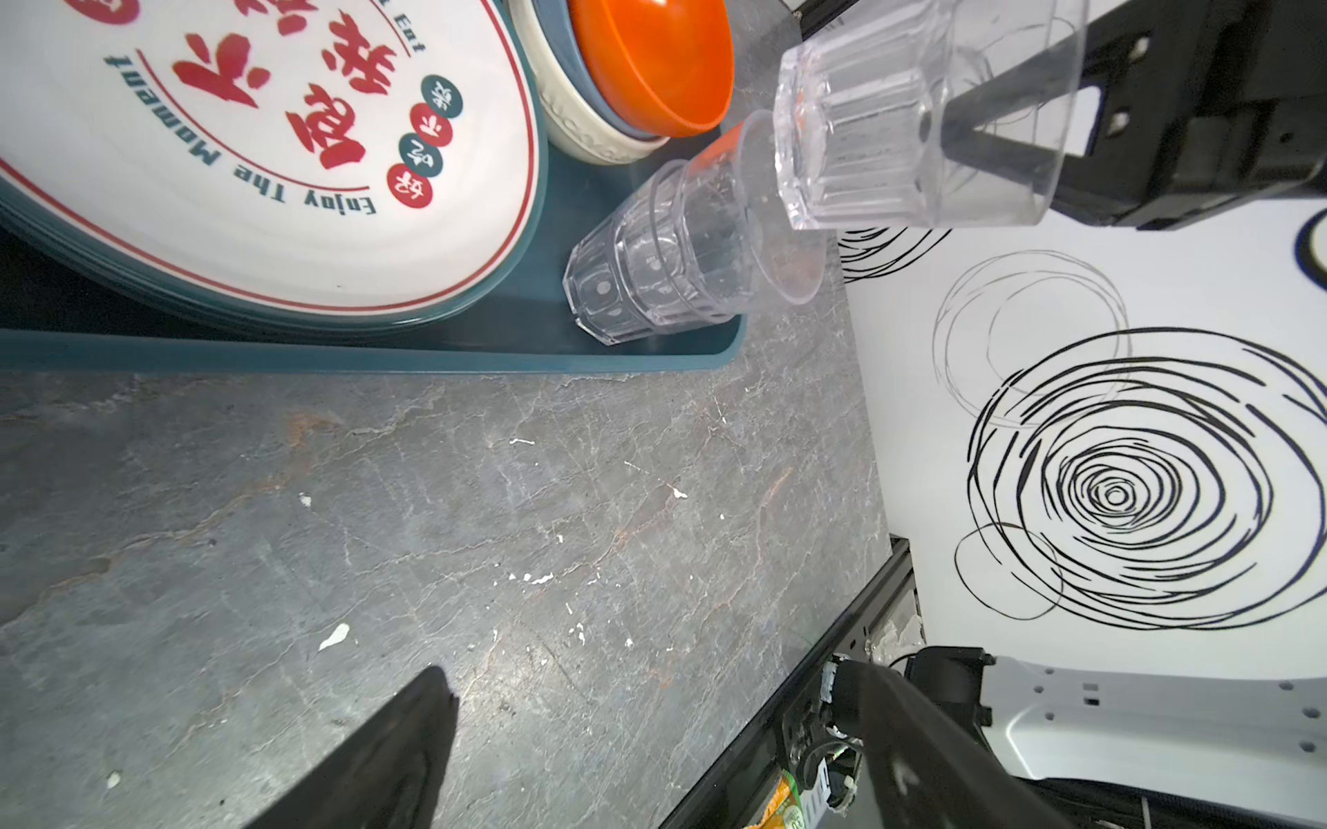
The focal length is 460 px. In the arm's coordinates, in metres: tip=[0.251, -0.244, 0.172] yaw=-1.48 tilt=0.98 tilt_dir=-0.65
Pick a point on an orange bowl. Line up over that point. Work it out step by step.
Orange bowl: pixel (656, 47)
Where the gripper would land: (388, 599)
Gap right in the picture ≈ 0.092 m
Gap up in the picture ≈ 0.288 m
Picture right, in the arm's axes = (cos(yaw), sin(yaw)) = (cos(-1.48), sin(-1.48)) = (0.091, -0.996)
Picture up, in the arm's axes = (-sin(yaw), cos(yaw)) = (0.996, 0.091)
Move = gap right · picture right + gap up · picture up = 0.092 · (0.091, -0.996) + 0.288 · (0.996, 0.091) = (0.295, -0.065) m
New position = tip + move = (0.251, -0.244) + (0.295, -0.065) = (0.546, -0.309) m
Length of the move = √(0.295² + (-0.065)²) = 0.302 m
Already lined up (within 0.02 m)? 0.302 ≥ 0.02, so no
